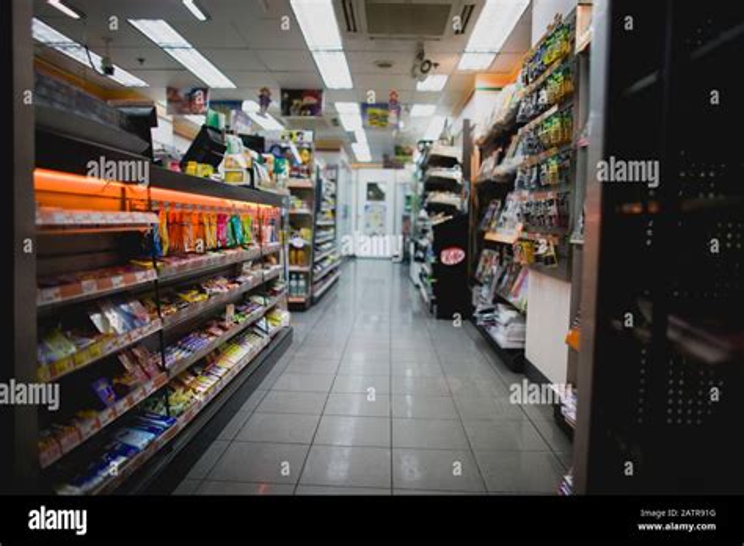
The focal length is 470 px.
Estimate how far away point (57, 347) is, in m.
1.752
